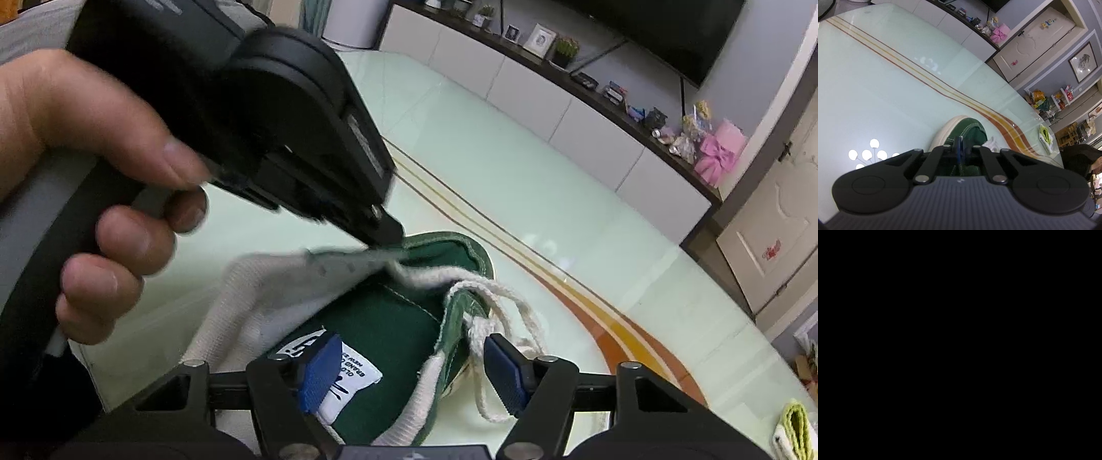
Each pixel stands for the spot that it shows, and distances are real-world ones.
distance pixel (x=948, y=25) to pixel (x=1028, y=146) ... 5 feet
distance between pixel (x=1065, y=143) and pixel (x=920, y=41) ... 14 feet
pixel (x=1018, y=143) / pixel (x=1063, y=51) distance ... 8 feet
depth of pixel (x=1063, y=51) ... 5 feet
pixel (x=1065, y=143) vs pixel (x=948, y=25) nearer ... pixel (x=948, y=25)
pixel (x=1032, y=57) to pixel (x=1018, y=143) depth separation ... 6 feet
